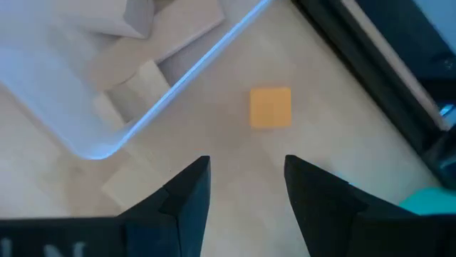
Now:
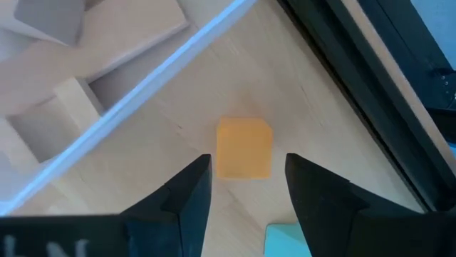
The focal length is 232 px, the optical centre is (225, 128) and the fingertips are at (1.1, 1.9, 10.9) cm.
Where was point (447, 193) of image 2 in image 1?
[430, 135]
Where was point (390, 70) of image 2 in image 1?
[385, 52]
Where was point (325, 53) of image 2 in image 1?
[331, 39]
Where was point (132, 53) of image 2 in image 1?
[187, 41]
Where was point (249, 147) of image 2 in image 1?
[276, 104]
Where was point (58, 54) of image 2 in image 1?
[136, 46]
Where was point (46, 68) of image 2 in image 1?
[127, 56]
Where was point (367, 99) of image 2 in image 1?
[365, 70]
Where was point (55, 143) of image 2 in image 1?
[133, 110]
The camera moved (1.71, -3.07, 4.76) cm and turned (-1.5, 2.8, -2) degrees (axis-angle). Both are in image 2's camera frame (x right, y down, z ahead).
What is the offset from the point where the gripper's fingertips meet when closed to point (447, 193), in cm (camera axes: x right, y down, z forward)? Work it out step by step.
Match in image 1: (430, 135)
Lens distortion: small
With the camera's turn undone = (430, 135) rotated by (1.5, -2.8, 2) degrees = (410, 135)
Disparity in y = 135 − 193 = -58 px
Pixels from centre = 135 − 128 = 7 px
Depth = (focal length × move down − pixels from centre × move ahead) ÷ disparity = (232 × (-3.07) − 7 × 4.76) ÷ (-58) = (-712.24 − 33.32) ÷ (-58) = -745.56 ÷ (-58) = 12.9 cm
Right of the camera ≈ 12.5 cm
Down from the camera ≈ 3.6 cm
From the fingertips = (right, down, depth) − fingertips = (12.5, 3.6, 12.9) − (1.1, 1.9, 10.9) = (11.4, 1.7, 2.0) cm
Between the fingers? no
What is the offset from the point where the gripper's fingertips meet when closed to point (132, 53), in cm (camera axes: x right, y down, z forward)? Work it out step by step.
Match in image 1: (187, 41)
Lens distortion: small
With the camera's turn undone = (187, 41) rotated by (1.5, -2.8, 2) degrees = (178, 32)
Disparity in x = 178 − 132 = 46 px
Pixels from centre = 178 − 225 = -47 px
Depth = (focal length × move right − pixels from centre × move ahead) ÷ disparity = (232 × 1.71 − (-47) × 4.76) ÷ 46 = (396.72 − (-223.72)) ÷ 46 = 620.44 ÷ 46 = 13.5 cm
Right of the camera = (x − centre x) × depth ÷ focal length = (132 − 225) × 13.5 ÷ 232 = -5.4 cm
Down from the camera = (y − centre y) × depth ÷ focal length = (53 − 128) × 13.5 ÷ 232 = -4.4 cm
From the fingertips = (right, down, depth) − fingertips = (-5.4, -4.4, 13.5) − (1.1, 1.9, 10.9) = (-6.5, -6.3, 2.6) cm
Between the fingers? no
